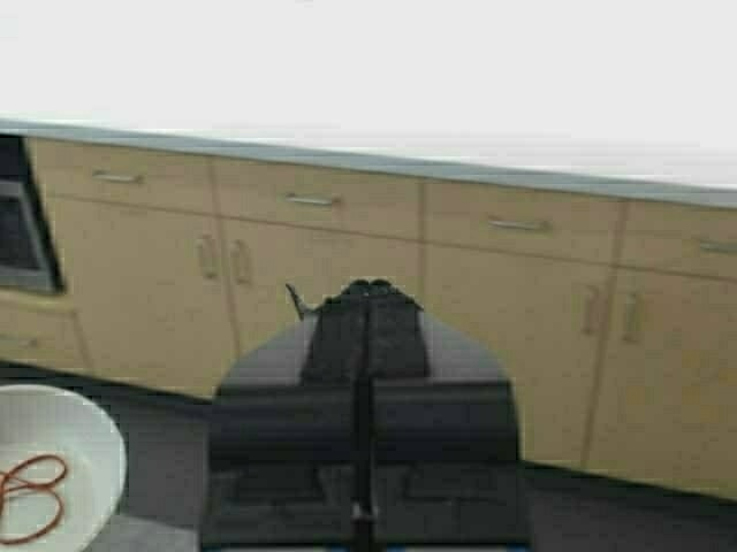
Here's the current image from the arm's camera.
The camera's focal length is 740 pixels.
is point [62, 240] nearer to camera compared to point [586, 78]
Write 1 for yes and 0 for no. 0
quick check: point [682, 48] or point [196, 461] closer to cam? It's point [682, 48].
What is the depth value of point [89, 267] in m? It's about 1.57 m away.
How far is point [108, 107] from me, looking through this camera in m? Approximately 1.50 m.
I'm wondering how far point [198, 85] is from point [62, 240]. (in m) roughly 0.44 m
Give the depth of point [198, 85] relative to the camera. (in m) Approximately 1.51 m.
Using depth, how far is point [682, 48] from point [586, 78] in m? That's roughly 0.18 m.
